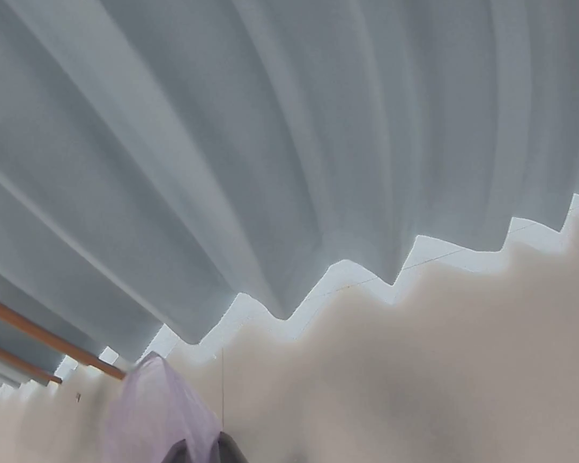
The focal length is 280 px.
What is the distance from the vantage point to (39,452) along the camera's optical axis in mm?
395

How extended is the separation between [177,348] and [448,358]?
55.7 centimetres

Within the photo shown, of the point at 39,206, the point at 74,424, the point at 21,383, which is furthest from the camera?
the point at 21,383

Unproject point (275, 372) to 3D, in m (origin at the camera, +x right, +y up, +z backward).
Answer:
(-0.015, -0.258, -0.481)

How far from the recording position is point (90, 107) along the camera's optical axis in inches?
11.55

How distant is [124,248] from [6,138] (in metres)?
0.225

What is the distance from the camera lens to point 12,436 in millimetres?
442

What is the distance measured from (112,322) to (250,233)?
0.366 metres

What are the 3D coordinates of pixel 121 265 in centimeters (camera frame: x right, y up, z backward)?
(-25.0, -4.3, -36.9)

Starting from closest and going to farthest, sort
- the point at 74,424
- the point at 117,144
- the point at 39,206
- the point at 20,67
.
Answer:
1. the point at 20,67
2. the point at 39,206
3. the point at 117,144
4. the point at 74,424

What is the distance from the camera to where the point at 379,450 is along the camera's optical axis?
13.49 inches

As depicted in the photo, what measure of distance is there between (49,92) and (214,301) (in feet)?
1.488

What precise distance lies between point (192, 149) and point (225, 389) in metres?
0.435

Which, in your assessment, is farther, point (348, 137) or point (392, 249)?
point (392, 249)

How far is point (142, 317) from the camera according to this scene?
531 mm

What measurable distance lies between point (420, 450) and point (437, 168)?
420mm

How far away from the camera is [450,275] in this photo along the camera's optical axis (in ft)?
1.740

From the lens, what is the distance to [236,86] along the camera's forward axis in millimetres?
309

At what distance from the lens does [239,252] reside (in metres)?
0.427

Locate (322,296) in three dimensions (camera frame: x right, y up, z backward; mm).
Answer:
(71, -131, -581)

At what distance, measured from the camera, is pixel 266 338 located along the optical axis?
0.540 metres

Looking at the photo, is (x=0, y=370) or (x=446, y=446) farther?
(x=0, y=370)

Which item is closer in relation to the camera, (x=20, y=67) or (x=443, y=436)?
(x=20, y=67)
